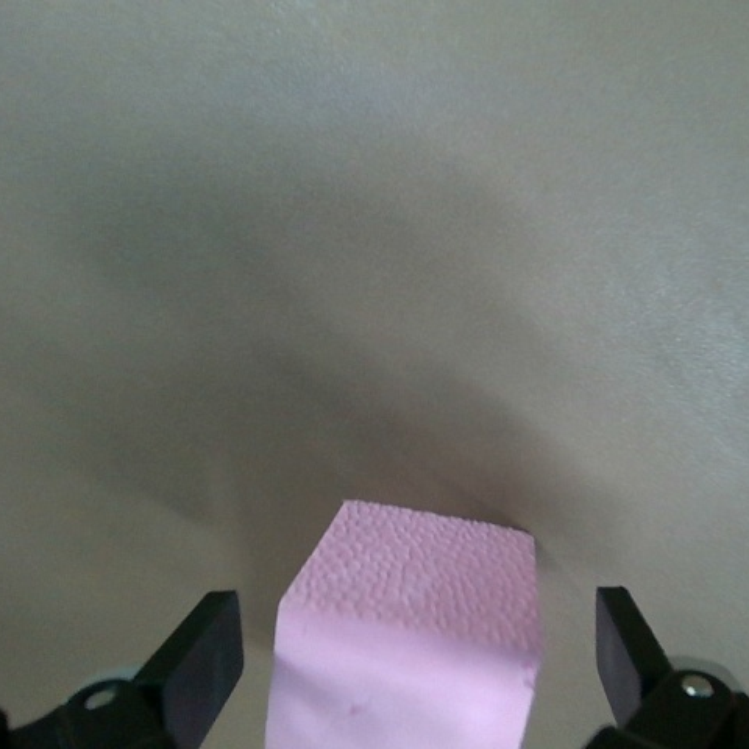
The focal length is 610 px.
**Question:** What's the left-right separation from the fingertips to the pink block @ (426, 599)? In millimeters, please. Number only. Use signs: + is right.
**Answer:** 3

